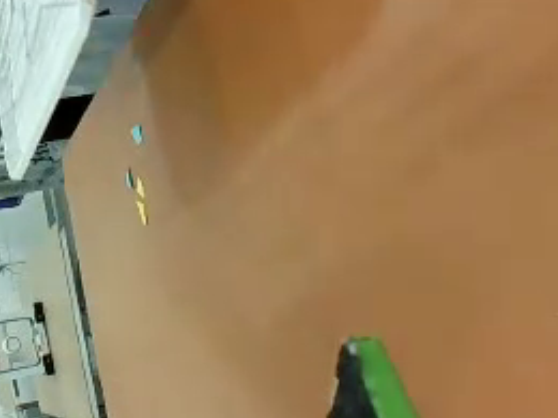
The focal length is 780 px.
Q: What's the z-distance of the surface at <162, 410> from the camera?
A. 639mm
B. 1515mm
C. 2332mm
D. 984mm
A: D
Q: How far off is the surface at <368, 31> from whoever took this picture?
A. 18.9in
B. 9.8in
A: A
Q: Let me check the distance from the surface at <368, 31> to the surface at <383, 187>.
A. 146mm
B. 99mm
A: B
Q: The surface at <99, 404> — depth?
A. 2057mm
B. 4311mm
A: A
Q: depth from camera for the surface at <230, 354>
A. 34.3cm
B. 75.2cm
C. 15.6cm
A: B
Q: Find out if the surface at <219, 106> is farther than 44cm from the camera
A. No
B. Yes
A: B
